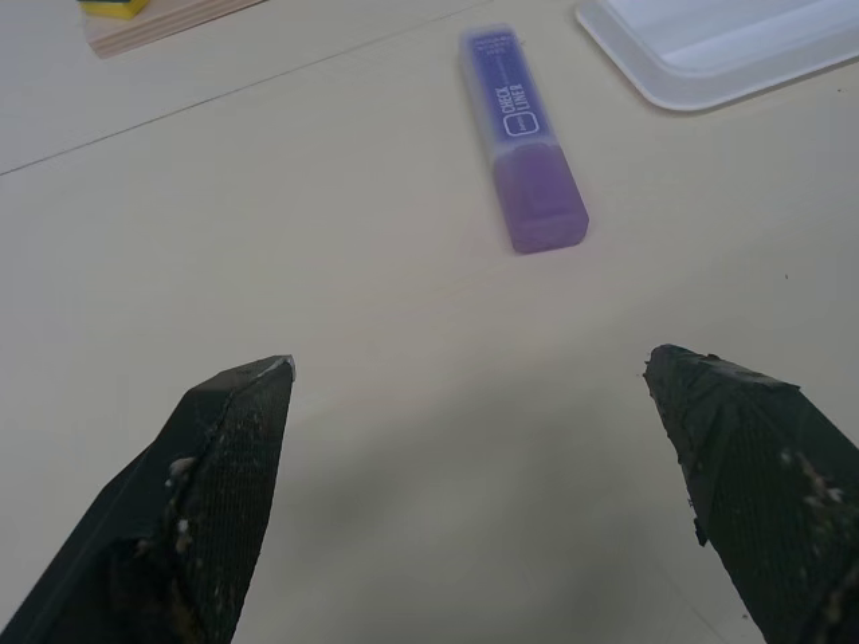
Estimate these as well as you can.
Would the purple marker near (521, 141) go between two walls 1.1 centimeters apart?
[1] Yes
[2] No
2

